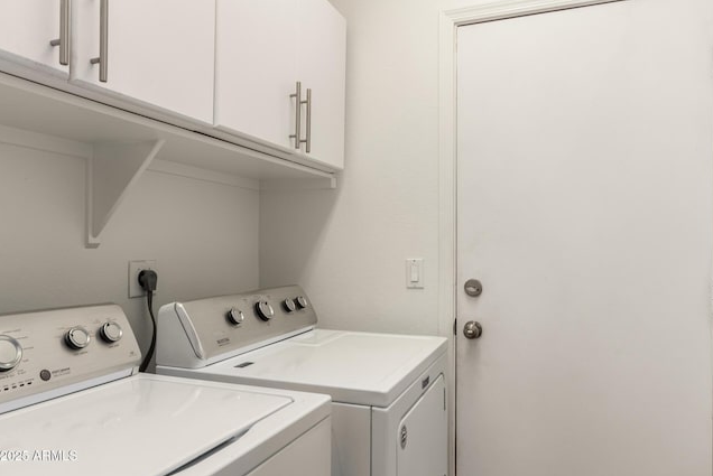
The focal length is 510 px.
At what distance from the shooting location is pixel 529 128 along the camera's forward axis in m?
1.75

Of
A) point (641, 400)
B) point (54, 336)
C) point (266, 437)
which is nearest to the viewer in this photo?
point (266, 437)

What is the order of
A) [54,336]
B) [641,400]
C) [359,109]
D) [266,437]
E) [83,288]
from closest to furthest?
[266,437] → [54,336] → [83,288] → [641,400] → [359,109]

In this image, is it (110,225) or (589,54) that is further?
(589,54)

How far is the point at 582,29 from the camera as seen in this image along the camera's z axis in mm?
1701

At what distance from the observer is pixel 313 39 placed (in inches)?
66.6

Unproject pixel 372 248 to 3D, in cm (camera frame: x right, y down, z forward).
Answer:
(6, 4, 195)

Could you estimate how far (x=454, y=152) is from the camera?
6.03 feet

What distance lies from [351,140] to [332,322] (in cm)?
72

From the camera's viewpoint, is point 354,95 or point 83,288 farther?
point 354,95

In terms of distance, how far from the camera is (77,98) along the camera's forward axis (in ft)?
3.13

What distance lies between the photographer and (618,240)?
5.44ft

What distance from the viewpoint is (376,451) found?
1114 millimetres

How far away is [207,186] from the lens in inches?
72.0

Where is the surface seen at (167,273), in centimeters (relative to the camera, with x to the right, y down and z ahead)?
(-61, 12, 164)

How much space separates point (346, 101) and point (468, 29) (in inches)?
20.4

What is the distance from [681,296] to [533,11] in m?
1.06

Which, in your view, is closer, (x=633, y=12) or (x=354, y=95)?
(x=633, y=12)

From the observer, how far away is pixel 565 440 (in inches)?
67.4

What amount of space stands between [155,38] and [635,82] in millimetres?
1446

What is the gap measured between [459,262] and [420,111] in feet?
1.89

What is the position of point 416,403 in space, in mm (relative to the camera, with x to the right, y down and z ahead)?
(156, 432, 1323)

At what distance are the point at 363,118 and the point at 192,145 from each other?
815 millimetres
